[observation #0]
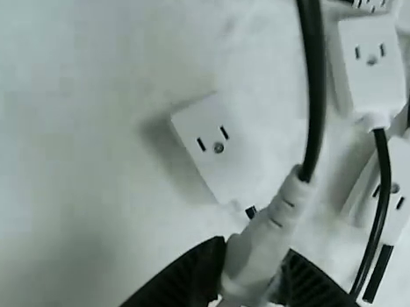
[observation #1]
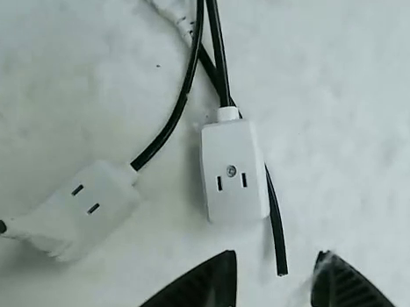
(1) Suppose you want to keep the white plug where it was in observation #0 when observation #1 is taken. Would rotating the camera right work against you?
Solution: Yes.
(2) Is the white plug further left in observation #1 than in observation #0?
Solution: Yes.
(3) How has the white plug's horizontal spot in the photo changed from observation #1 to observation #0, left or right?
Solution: Right.
